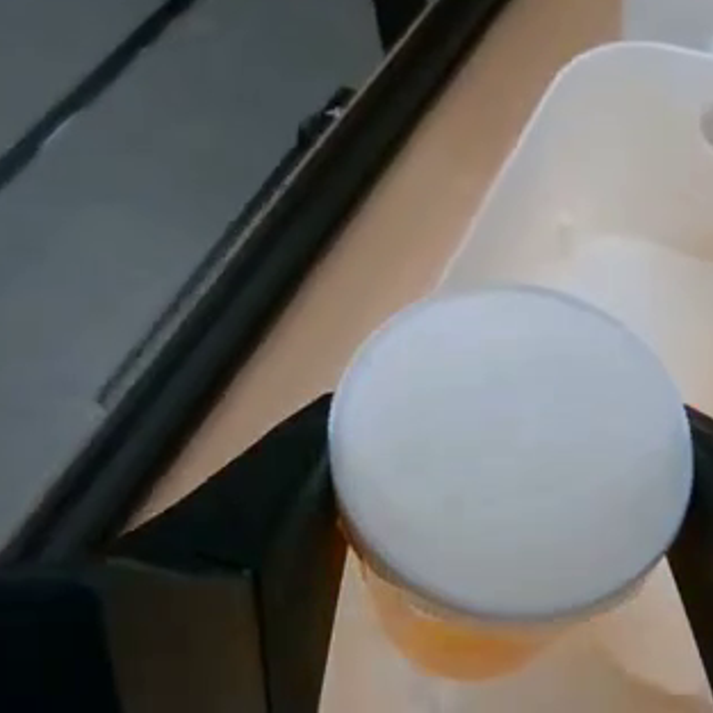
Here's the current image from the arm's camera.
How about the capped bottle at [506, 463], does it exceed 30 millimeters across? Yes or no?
Yes
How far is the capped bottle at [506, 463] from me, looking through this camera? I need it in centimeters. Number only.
8.6
